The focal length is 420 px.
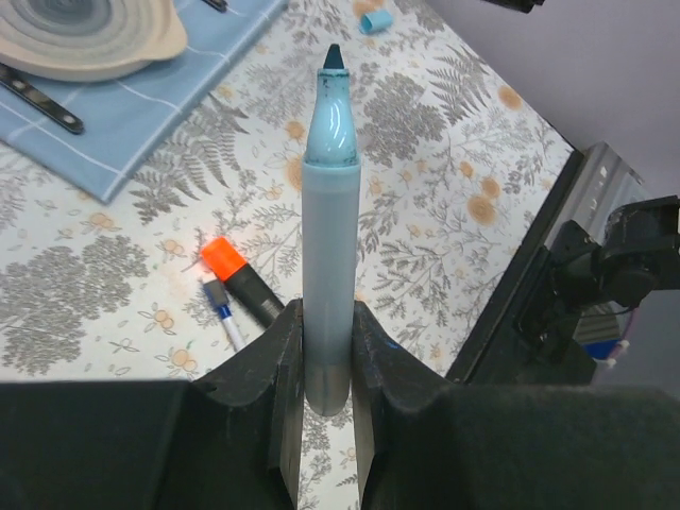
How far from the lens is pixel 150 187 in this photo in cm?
36.2

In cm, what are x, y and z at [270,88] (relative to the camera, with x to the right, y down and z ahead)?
(-6.6, -18.3, 44.7)

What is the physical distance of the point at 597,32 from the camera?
54.4 centimetres

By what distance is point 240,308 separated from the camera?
1.165 feet

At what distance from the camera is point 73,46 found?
14.45 inches

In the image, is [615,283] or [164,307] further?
[615,283]

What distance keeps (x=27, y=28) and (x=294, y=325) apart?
1.358ft

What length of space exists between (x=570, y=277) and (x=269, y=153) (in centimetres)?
36.1

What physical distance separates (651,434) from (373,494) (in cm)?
5.2

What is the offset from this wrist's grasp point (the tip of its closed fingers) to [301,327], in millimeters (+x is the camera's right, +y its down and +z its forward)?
(-7, 1, -34)

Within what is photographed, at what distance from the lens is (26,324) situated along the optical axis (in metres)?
0.295

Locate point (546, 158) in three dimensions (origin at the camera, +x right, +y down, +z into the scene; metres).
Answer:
(0.304, -0.141, 0.585)

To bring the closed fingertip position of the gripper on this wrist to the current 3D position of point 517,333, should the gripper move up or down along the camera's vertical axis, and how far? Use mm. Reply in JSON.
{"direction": "down", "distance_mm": 64}

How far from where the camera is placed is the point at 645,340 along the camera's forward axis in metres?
0.532

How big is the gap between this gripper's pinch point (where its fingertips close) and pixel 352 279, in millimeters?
40

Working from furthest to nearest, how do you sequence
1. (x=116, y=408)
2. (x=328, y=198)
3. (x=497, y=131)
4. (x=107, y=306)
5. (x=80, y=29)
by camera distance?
(x=497, y=131), (x=80, y=29), (x=107, y=306), (x=328, y=198), (x=116, y=408)

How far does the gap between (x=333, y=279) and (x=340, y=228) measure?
0.047 feet

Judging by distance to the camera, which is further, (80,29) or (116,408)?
(80,29)

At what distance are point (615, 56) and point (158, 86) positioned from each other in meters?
0.577

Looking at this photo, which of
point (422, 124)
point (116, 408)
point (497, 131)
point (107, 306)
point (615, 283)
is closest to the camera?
point (116, 408)

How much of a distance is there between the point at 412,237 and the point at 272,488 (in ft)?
1.299

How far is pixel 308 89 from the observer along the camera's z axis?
18.34 inches

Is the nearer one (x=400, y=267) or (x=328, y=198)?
(x=328, y=198)

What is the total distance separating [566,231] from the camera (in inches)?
21.20

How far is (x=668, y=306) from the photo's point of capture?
1.880ft

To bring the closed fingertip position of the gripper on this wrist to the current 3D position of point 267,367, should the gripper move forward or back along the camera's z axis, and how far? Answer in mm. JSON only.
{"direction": "back", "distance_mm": 64}

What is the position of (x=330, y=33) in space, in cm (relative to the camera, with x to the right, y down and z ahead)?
(-0.1, -27.8, 51.1)
